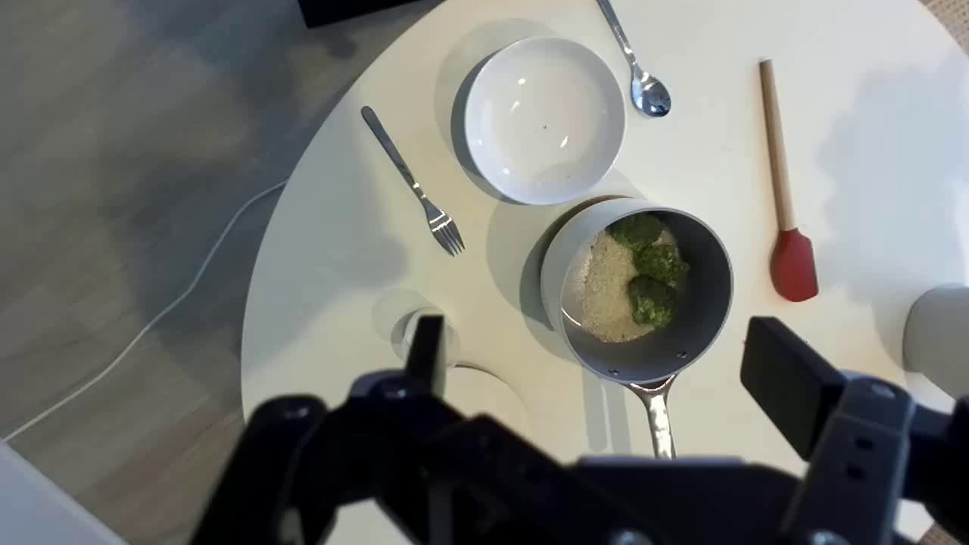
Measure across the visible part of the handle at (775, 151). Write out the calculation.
Real span ≈ 22.6 cm
Endpoints: (762, 61), (787, 230)
Apparent span = sqrt((787 - 762)^2 + (230 - 61)^2) = 171 px
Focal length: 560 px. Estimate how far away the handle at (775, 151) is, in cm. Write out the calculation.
Depth = focal length * real span / apparent span = 560 * 22.6 / 171 = 74.0 cm
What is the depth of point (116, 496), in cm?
175.6
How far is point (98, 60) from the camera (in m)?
1.445
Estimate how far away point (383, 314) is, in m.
0.684
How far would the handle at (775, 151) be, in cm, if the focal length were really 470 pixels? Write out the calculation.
Depth = focal length * real span / apparent span = 470 * 22.6 / 171 = 62.1 cm
